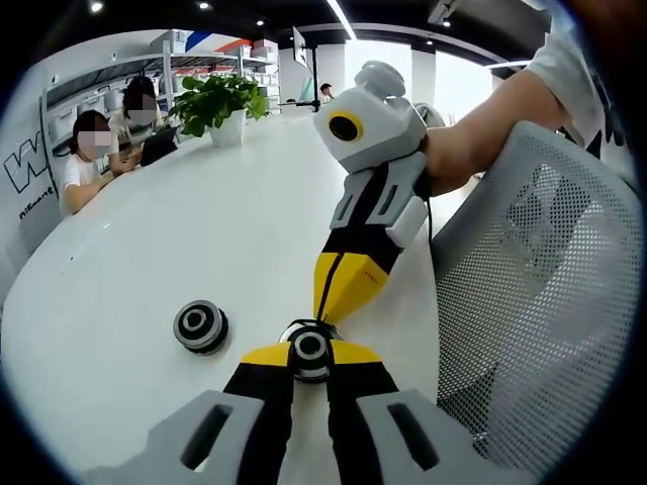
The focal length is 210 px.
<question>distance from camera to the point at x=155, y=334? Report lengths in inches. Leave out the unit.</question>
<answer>5.4</answer>
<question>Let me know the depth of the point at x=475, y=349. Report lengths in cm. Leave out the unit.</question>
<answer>12.2</answer>
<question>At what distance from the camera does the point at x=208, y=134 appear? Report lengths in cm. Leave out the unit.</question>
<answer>99.6</answer>
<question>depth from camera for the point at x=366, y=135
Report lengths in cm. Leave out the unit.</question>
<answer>13.8</answer>
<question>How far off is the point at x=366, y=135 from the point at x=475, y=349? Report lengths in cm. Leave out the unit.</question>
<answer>18.7</answer>
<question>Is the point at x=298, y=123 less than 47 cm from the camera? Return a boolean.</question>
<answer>False</answer>
